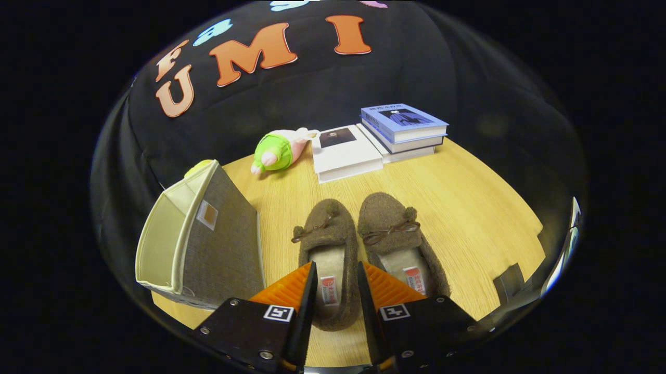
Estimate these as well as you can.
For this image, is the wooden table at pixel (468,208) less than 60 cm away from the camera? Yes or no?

yes

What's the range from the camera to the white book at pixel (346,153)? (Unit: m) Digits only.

0.403

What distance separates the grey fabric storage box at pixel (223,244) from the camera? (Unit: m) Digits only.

0.174

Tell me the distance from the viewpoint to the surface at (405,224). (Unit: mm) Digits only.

189

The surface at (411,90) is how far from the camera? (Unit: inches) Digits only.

23.2

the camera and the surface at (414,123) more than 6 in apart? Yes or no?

yes

